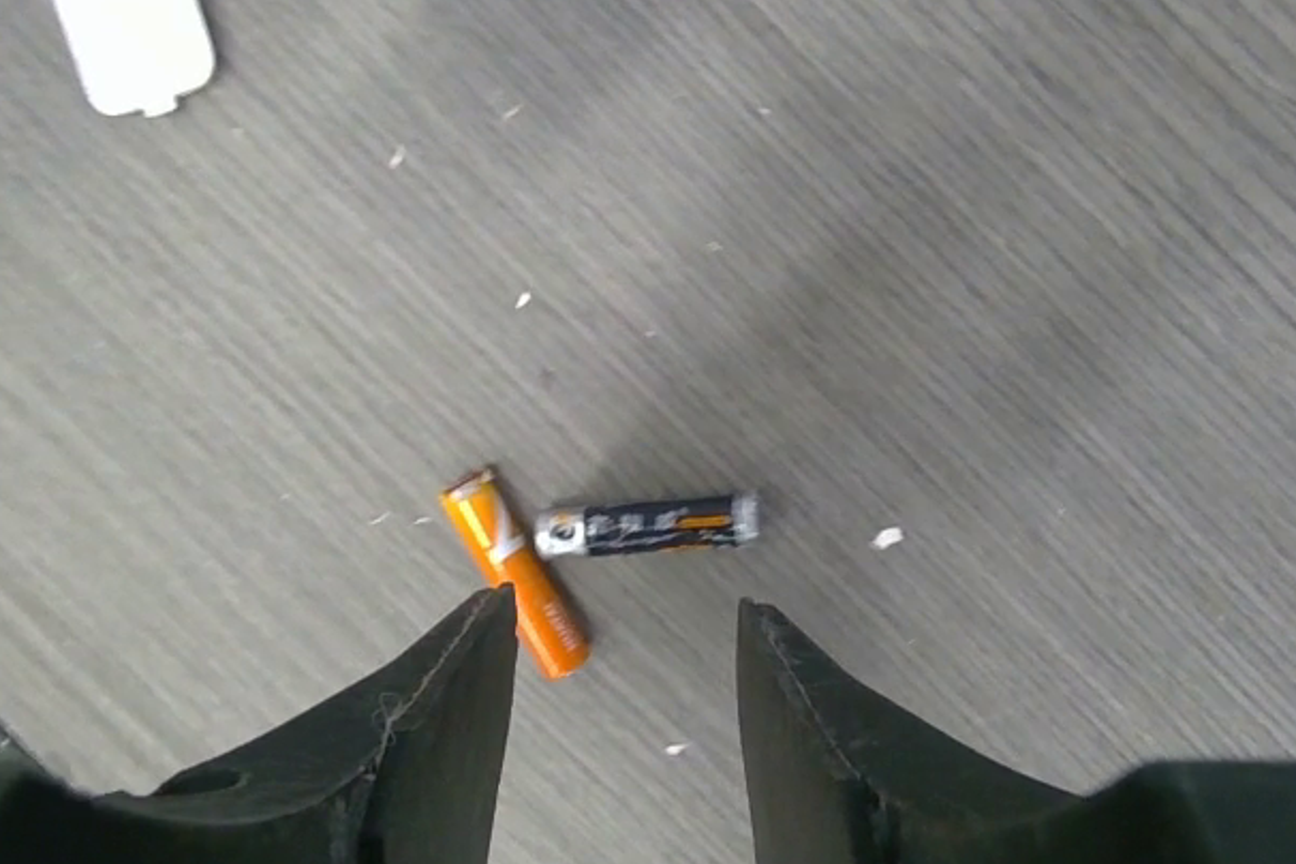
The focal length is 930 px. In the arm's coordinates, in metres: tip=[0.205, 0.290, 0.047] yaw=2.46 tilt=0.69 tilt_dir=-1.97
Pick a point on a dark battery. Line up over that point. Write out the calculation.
Dark battery: at (689, 522)
Spot straight below the gripper: (662, 563)
Offset right in the image ≈ 0.006 m
Offset up in the image ≈ 0.010 m
Image right, in the arm's axes = (cos(yaw), sin(yaw)) = (cos(2.46), sin(2.46)) = (-0.777, 0.630)
Image up, in the arm's axes = (-sin(yaw), cos(yaw)) = (-0.630, -0.777)
Move = offset right * image right + offset up * image up = 0.006 * (-0.777, 0.630) + 0.010 * (-0.630, -0.777) = (-0.011, -0.004) m
Target = tip + move = (0.205, 0.290) + (-0.011, -0.004) = (0.194, 0.286) m
Length of the move = sqrt((-0.011)^2 + (-0.004)^2) = 0.012 m
Lined up already (within 0.02 m)? 0.012 < 0.02, so yes
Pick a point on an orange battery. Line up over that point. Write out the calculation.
Orange battery: at (473, 501)
Spot straight below the gripper: (662, 563)
Offset right in the image ≈ -0.035 m
Offset up in the image ≈ 0.013 m
Image right, in the arm's axes = (cos(yaw), sin(yaw)) = (cos(2.46), sin(2.46)) = (-0.777, 0.630)
Image up, in the arm's axes = (-sin(yaw), cos(yaw)) = (-0.630, -0.777)
Move = offset right * image right + offset up * image up = -0.035 * (-0.777, 0.630) + 0.013 * (-0.630, -0.777) = (0.019, -0.032) m
Target = tip + move = (0.205, 0.290) + (0.019, -0.032) = (0.224, 0.258) m
Length of the move = sqrt(0.019^2 + (-0.032)^2) = 0.037 m
Lined up already (within 0.02 m)? 0.037 >= 0.02, so no
